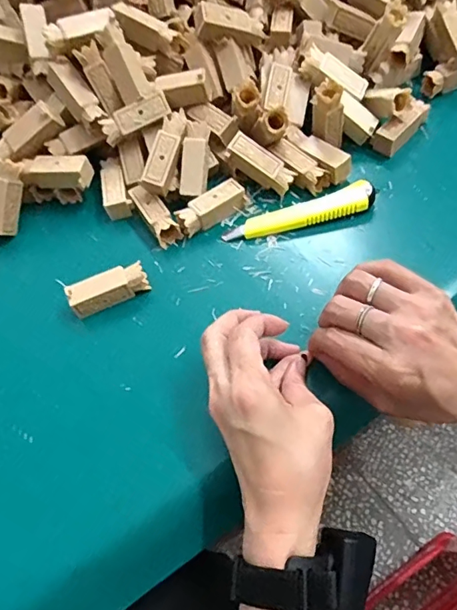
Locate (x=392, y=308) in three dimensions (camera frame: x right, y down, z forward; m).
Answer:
(0.099, 0.003, 0.290)

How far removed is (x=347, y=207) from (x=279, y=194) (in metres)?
0.06

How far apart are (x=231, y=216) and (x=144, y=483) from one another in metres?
0.23

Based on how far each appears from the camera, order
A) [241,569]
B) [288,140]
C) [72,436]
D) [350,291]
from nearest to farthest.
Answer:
1. [241,569]
2. [350,291]
3. [72,436]
4. [288,140]

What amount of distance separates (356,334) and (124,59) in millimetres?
309

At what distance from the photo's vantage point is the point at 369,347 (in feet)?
0.94

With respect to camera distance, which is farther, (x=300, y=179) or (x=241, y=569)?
(x=300, y=179)

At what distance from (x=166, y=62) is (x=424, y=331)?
0.35m

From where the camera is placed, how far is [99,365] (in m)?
0.37

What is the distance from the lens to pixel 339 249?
1.314 feet

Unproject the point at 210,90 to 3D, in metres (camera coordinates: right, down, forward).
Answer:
(-0.015, -0.189, 0.463)

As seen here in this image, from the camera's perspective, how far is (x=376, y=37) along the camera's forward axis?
1.499ft

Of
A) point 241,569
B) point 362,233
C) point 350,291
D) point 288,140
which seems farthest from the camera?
point 288,140

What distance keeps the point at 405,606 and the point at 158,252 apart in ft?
2.69

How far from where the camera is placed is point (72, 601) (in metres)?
0.30

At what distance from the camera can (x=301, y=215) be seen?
415 mm

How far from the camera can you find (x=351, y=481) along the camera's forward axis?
38.37 inches

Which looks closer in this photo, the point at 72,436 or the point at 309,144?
the point at 72,436

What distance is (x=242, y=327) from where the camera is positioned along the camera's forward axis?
30.5 centimetres

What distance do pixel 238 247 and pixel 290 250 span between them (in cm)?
4.4

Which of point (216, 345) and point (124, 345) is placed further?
point (124, 345)

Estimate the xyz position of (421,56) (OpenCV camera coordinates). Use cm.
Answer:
(18.7, -23.7, 48.8)

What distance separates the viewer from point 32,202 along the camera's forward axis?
1.556 feet
